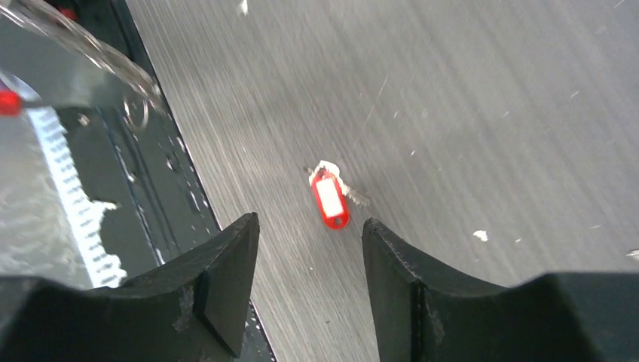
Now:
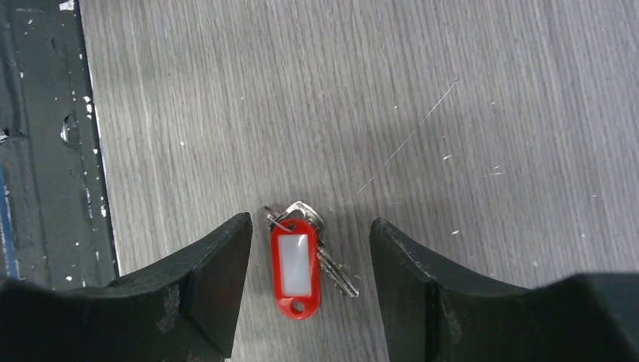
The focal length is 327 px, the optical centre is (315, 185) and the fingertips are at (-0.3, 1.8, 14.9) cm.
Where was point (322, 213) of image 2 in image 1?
[337, 164]
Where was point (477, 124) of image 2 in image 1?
[407, 92]
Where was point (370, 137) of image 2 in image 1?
[351, 114]
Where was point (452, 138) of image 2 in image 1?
[396, 103]
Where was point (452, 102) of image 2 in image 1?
[390, 84]
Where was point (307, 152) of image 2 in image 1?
[319, 133]
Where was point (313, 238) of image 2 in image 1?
[336, 180]
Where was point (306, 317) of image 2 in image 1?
[344, 227]
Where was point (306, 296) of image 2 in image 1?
[340, 213]
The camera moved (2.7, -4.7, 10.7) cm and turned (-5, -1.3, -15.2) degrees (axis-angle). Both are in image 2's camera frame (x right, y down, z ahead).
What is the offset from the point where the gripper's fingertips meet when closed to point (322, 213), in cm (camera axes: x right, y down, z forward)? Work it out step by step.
Same point in image 1: (337, 164)
Lens distortion: small
With the camera's turn undone = (337, 164) rotated by (5, 1.3, 15.2) degrees = (353, 143)
Parallax in y = 143 − 213 = -70 px
Pixels from centre = 143 − 185 = -42 px
Depth = (focal length × move down − pixels from centre × move ahead) / parallax = (327 × (-4.7) − (-42) × 10.7) / (-70) = (-1536.9 − (-449.4)) / (-70) = -1087.5 / (-70) = 15.5 cm
Right of the camera = (x − centre x) × depth / focal length = (322 − 315) × 15.5 / 327 = 0.3 cm
Down from the camera = (y − centre y) × depth / focal length = (213 − 185) × 15.5 / 327 = 1.3 cm
From the fingertips = (right, down, depth) − fingertips = (0.3, 1.3, 15.5) − (-0.3, 1.8, 14.9) = (0.6, -0.5, 0.6) cm
Between the fingers? maybe
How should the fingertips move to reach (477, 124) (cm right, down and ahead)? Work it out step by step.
Same point in image 1: (407, 92)
Lens distortion: small
With the camera's turn undone = (407, 92) rotated by (5, 1.3, 15.2) degrees = (443, 89)
Parallax in y = 89 − 124 = -35 px
Pixels from centre = 89 − 185 = -96 px
Depth = (focal length × move down − pixels from centre × move ahead) / parallax = (327 × (-4.7) − (-96) × 10.7) / (-35) = (-1536.9 − (-1027.2)) / (-35) = -509.7 / (-35) = 14.6 cm
Right of the camera = (x − centre x) × depth / focal length = (477 − 315) × 14.6 / 327 = 7.2 cm
Down from the camera = (y − centre y) × depth / focal length = (124 − 185) × 14.6 / 327 = -2.7 cm
From the fingertips = (right, down, depth) − fingertips = (7.2, -2.7, 14.6) − (-0.3, 1.8, 14.9) = (7.5, -4.5, -0.3) cm
Between the fingers? no
